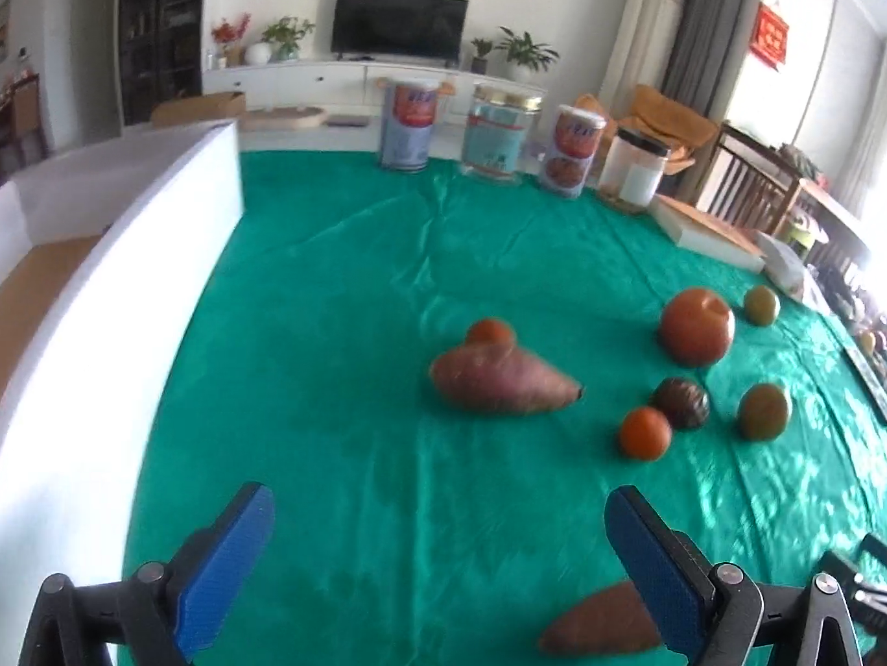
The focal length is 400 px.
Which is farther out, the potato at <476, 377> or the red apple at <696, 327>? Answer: red apple
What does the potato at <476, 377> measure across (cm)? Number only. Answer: 3.7
